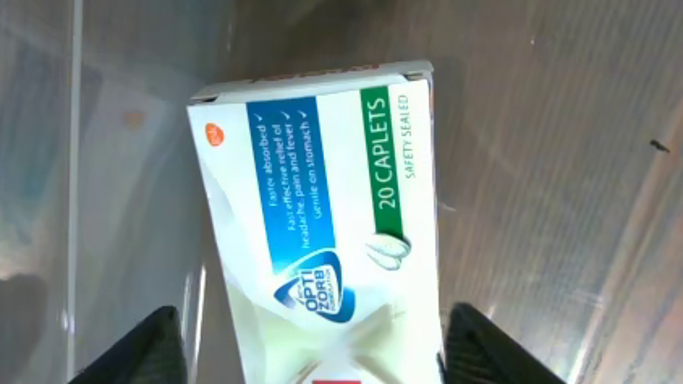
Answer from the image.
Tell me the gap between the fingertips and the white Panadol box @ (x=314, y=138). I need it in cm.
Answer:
Around 3.8 centimeters to the white Panadol box @ (x=314, y=138).
